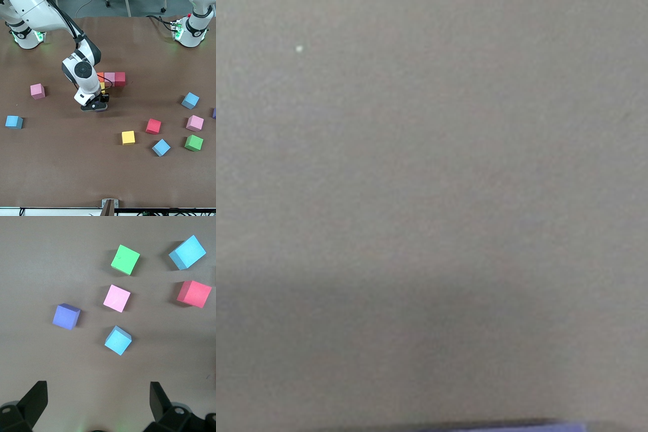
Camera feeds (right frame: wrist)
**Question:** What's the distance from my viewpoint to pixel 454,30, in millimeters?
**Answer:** 195 mm.

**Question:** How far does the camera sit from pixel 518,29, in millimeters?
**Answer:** 192 mm.

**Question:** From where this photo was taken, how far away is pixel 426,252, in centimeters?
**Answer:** 19.3 cm.

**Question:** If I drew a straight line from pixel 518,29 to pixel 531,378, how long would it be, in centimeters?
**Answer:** 8.5 cm.

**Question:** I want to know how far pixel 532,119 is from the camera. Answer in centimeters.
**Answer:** 19.0 cm.

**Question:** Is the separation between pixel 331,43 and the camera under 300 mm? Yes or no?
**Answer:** Yes.

